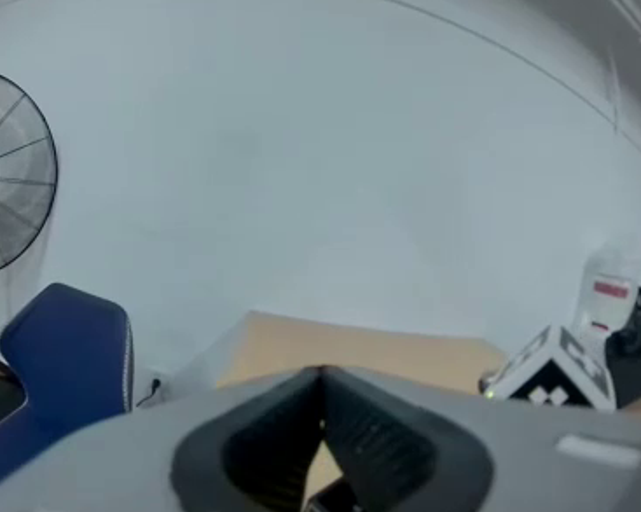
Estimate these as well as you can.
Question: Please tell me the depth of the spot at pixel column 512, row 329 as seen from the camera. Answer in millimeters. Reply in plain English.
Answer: Along the camera's viewing axis, the spot at pixel column 512, row 329 is 1071 millimeters out.

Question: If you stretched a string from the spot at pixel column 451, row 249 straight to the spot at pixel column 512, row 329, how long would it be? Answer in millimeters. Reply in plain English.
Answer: The spot at pixel column 451, row 249 and the spot at pixel column 512, row 329 are 548 millimeters apart.

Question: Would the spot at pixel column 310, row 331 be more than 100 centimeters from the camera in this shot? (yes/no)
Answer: No.

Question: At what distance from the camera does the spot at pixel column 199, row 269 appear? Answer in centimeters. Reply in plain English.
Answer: The spot at pixel column 199, row 269 is at a depth of 86.8 centimeters.

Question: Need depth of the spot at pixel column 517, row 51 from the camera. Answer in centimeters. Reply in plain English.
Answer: The distance from the camera to the spot at pixel column 517, row 51 is 90.6 centimeters.

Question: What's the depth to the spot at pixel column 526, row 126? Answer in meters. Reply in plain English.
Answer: The spot at pixel column 526, row 126 is at a depth of 0.954 meters.

